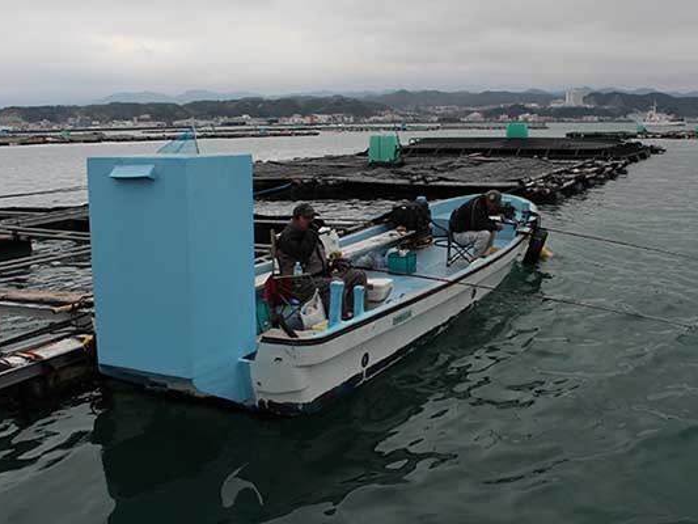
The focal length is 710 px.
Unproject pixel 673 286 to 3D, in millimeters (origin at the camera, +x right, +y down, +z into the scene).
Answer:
(6289, 469, 13585)

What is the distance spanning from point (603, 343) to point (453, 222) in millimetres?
3717

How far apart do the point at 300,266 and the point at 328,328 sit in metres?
1.22

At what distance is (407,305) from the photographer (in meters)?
8.81

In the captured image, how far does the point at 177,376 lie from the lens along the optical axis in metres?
6.53

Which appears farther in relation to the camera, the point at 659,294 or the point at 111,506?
the point at 659,294

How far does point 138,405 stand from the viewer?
26.4 ft

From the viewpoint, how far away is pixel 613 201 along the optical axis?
28.7 metres

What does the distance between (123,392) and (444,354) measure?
4288 mm

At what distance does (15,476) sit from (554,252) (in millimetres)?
13625

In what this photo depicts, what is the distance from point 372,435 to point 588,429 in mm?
2324

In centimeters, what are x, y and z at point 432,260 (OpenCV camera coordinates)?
(159, -4, 1337)

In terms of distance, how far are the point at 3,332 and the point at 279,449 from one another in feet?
21.0

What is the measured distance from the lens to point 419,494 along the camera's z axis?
6285 millimetres

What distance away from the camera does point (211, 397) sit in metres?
7.16

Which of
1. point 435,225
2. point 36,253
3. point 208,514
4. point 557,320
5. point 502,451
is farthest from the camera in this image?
point 36,253

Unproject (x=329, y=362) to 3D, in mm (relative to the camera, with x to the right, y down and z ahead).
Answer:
(-207, 1060, 7472)

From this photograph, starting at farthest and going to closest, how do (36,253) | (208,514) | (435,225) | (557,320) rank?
(36,253) > (435,225) > (557,320) > (208,514)

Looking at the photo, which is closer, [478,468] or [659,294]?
[478,468]

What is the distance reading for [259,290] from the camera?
8.75 metres

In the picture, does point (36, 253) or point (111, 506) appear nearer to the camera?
point (111, 506)

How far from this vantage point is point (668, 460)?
6840mm

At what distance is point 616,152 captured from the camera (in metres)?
50.5
